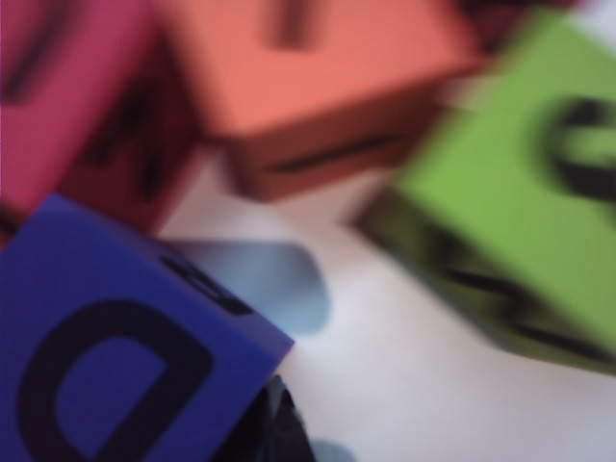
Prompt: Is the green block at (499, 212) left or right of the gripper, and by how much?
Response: 4.1 cm right

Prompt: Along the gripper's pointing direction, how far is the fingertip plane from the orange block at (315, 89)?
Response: 1.8 cm

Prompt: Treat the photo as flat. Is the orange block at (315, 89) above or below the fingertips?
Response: above

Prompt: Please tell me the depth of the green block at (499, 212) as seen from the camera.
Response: 7.5 cm

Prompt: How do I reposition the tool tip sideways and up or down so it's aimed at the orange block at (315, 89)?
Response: 0.9 cm right, then 6.3 cm up

